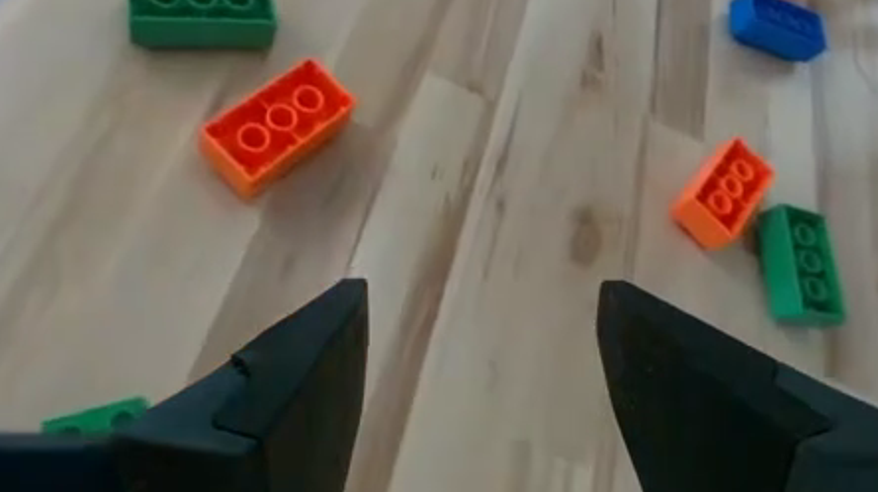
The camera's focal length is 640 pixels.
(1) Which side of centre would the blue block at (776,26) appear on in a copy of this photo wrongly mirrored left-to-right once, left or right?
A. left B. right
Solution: A
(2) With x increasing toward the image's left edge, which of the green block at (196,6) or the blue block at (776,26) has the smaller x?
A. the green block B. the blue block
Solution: B
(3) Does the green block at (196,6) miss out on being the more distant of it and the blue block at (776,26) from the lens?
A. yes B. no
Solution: A
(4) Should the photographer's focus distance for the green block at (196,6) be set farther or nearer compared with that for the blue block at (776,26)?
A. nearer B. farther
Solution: A
